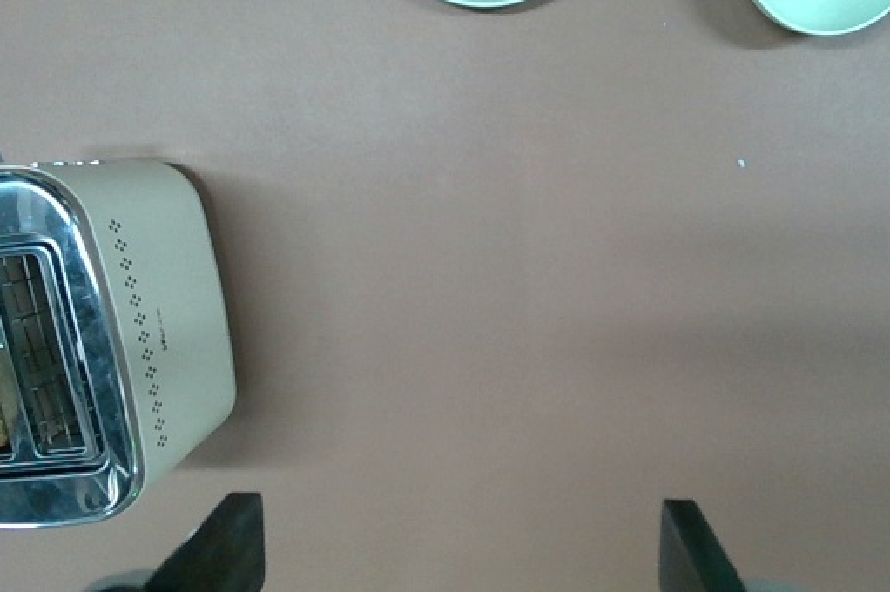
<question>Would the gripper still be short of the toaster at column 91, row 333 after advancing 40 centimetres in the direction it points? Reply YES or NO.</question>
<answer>NO</answer>
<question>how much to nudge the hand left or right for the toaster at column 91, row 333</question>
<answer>left by 10.3 inches</answer>
